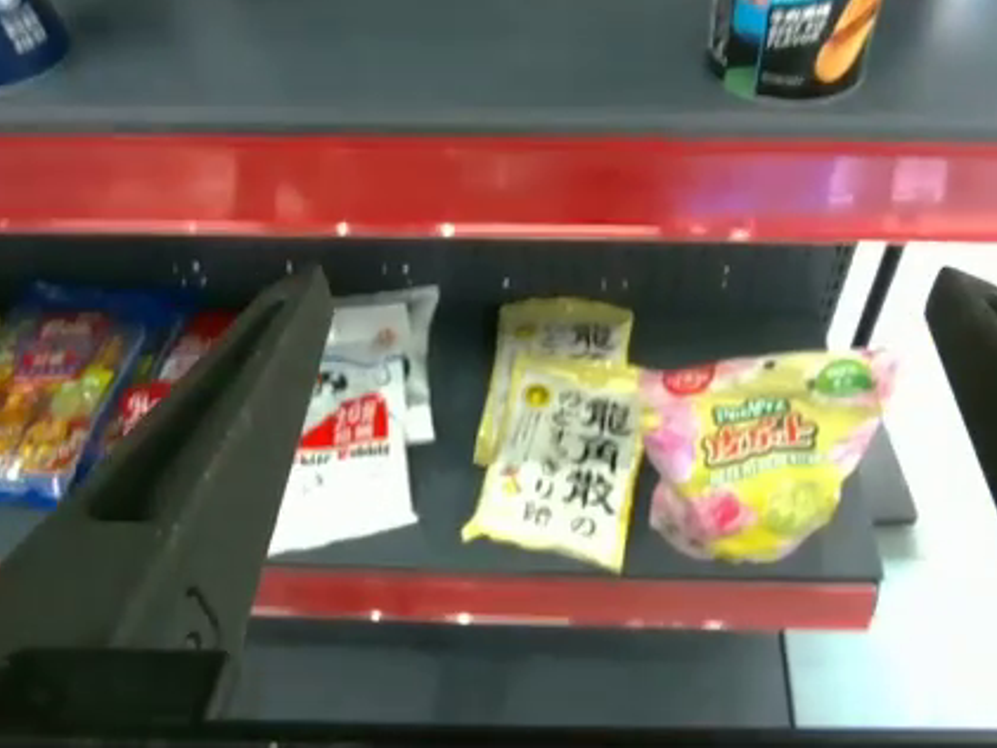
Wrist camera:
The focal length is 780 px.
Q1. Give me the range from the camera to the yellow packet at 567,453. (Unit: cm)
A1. 68.3 cm.

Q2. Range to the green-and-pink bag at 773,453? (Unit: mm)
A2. 572 mm.

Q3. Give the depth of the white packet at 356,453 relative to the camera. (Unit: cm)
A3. 67.4 cm.

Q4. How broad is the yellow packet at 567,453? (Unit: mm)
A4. 120 mm.

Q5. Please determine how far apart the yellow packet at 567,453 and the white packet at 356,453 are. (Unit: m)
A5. 0.183 m.

